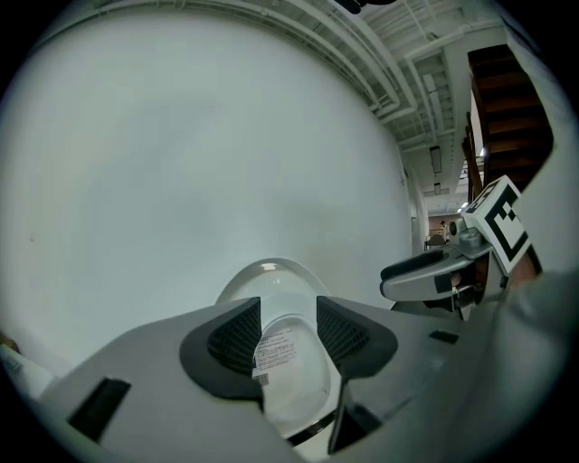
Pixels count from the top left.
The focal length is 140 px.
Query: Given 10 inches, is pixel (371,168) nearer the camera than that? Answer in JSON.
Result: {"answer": false}
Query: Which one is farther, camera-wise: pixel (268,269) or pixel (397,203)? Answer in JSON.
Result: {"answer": "pixel (397,203)"}
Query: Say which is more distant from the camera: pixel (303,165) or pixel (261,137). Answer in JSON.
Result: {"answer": "pixel (303,165)"}
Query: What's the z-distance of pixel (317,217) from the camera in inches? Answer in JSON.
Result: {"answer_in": 19.0}
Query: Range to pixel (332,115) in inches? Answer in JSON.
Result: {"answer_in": 24.2}
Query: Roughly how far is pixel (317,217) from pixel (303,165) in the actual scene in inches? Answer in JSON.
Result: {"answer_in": 7.6}
